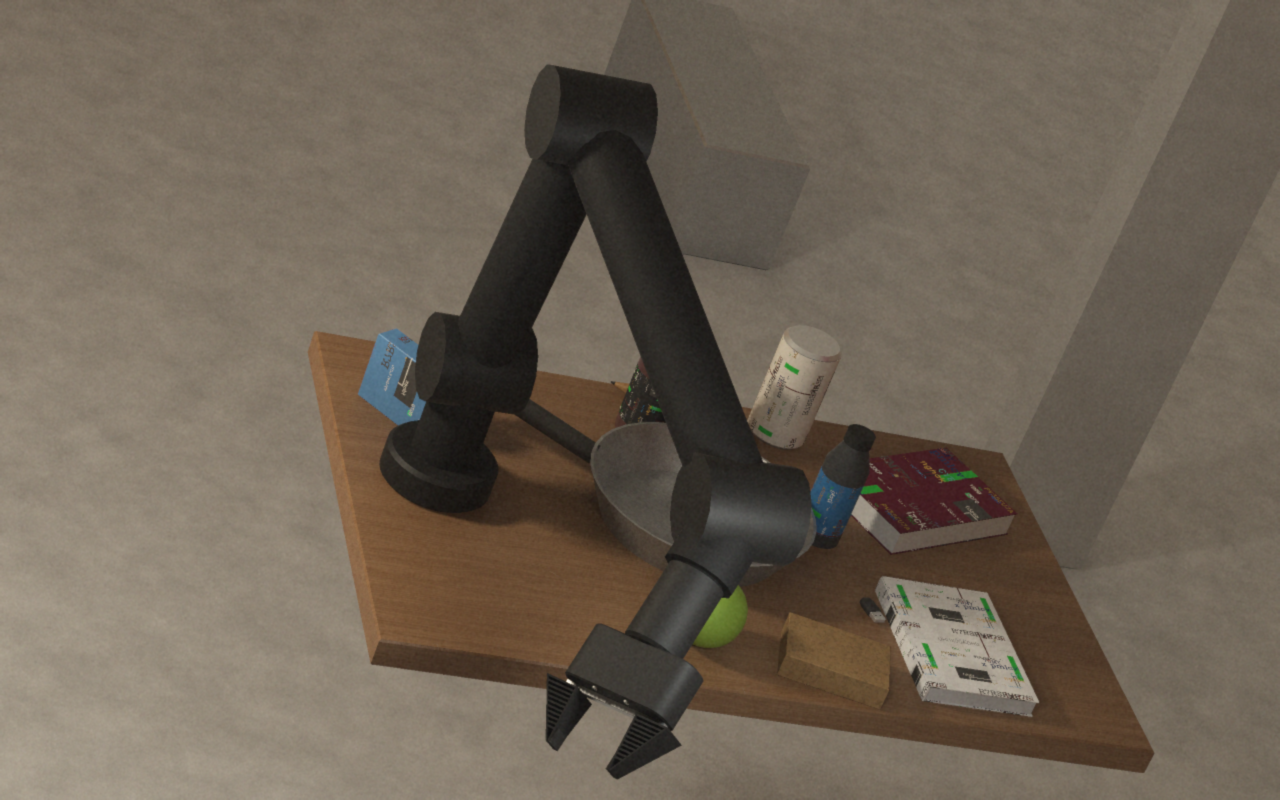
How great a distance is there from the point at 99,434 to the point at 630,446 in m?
1.189

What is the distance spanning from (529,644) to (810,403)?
559 millimetres

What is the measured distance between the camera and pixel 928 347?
16.875 feet

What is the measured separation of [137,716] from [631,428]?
83.7cm

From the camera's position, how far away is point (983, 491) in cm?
333.6

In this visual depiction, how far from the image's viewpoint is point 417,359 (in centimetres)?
299.8

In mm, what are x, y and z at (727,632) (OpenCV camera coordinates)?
(82, 219, 2928)

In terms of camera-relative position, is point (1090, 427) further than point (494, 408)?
Yes

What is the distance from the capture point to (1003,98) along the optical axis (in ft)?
20.209

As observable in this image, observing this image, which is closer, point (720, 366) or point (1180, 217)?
point (720, 366)

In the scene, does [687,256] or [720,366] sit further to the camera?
[687,256]

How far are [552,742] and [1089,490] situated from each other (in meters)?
2.134

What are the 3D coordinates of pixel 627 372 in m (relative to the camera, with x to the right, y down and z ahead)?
(-0.019, -0.042, 4.739)

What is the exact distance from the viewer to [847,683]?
2.959 m

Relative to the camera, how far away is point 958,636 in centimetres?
309.3

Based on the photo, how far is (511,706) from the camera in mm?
3926

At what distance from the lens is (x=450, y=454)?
9.828 ft
